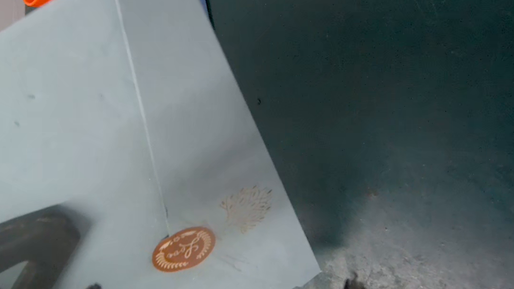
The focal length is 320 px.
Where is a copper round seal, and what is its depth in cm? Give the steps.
Pixel: (182, 250)
Edge pixels: (152, 261), (215, 238)
Size in pixels = √((215 - 152)² + (261 - 238)²) = 67 px
Real size ≈ 3.1 cm
Distance from the camera = focal length · real size / size in pixels = 320 · 3.1 / 67 = 14.8 cm
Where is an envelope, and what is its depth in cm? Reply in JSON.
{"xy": [90, 114], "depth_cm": 9.7}
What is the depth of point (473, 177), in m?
0.191
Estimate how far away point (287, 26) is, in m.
0.276
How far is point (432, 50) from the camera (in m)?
0.208
